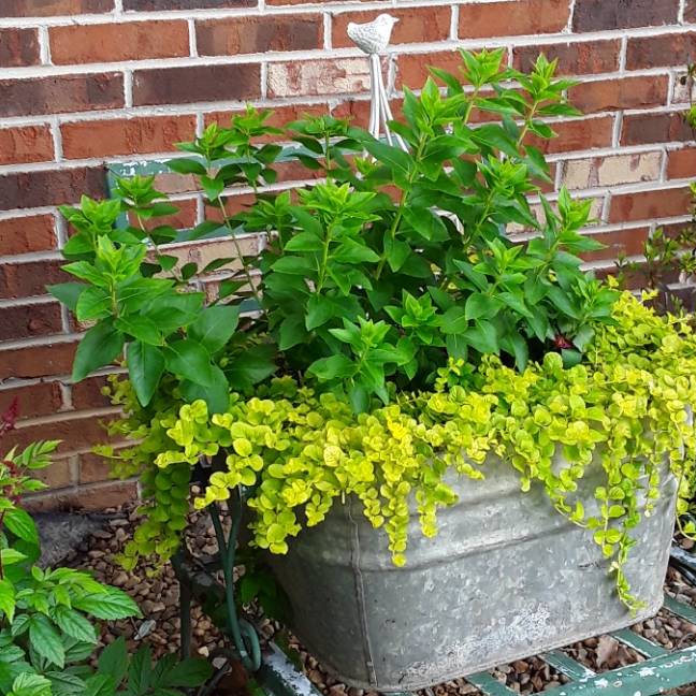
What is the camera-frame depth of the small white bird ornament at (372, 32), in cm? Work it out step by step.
Opposite edges: (346, 29), (393, 29)
Real span across the view ~ 6.8 cm
Span in pixels = 393 - 346 = 47 px
Focal length ~ 1090 px
Distance = focal length * real span / span in pixels = 1090 * 6.8 / 47 = 157.7 cm
